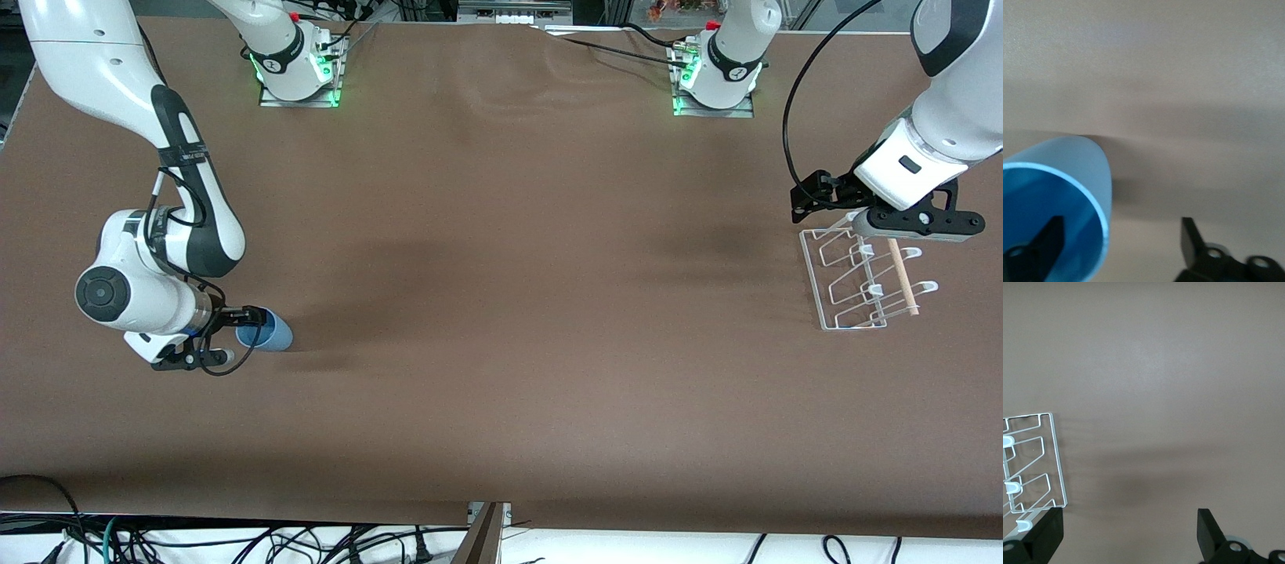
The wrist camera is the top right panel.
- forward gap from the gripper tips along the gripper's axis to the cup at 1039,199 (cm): 1.6
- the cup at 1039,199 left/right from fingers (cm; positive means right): -6.8
